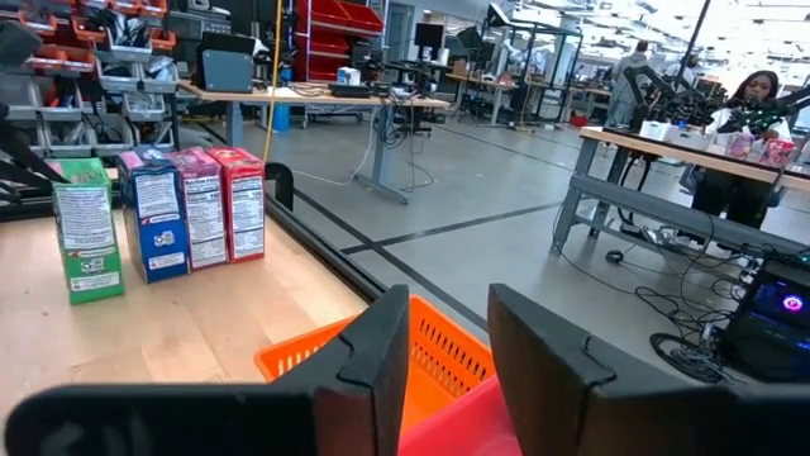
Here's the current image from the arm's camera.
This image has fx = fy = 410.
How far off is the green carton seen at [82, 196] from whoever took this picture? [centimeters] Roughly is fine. About 35 centimeters.
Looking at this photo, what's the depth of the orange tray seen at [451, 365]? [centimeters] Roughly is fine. Depth: 34 centimeters.
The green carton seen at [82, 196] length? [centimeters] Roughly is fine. Approximately 13 centimeters.
